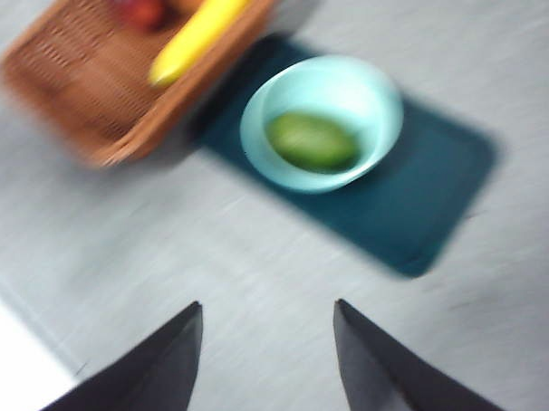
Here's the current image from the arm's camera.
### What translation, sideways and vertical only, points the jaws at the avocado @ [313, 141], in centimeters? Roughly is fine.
right: 4 and up: 1

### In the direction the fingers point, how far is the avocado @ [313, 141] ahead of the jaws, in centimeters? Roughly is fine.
24

